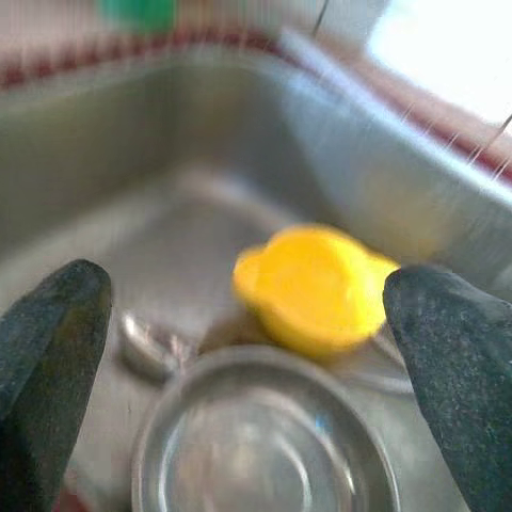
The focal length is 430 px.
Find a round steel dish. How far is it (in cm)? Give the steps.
Pixel: (266, 453)
Endpoints: (143, 428), (368, 428)
Apparent span = 368 − 143 = 225 px
Real span ≈ 14.6 cm
Depth = focal length × real span ÷ apparent span = 430 × 14.6 ÷ 225 = 27.9 cm
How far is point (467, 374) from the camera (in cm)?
7.1
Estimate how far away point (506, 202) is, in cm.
28.7
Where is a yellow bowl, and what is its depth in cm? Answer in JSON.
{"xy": [315, 283], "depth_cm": 34.8}
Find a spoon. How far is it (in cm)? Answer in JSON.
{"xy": [146, 347], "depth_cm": 30.6}
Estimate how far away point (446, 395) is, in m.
0.08
